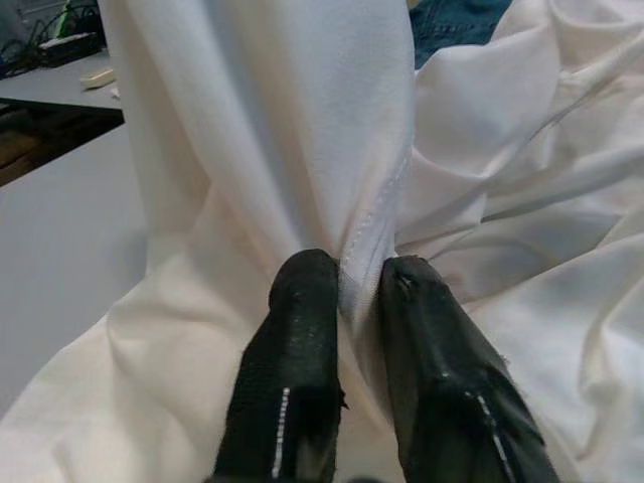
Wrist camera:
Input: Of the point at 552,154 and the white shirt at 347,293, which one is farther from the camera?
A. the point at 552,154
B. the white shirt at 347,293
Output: A
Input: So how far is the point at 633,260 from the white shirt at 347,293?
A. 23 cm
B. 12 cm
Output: B
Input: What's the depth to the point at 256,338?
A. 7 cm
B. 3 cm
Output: A
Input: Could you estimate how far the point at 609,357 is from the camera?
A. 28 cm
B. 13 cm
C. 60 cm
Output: B
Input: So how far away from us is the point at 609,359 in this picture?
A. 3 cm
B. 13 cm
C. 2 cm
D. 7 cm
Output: B
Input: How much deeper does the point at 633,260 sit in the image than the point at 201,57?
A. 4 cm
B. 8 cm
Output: A
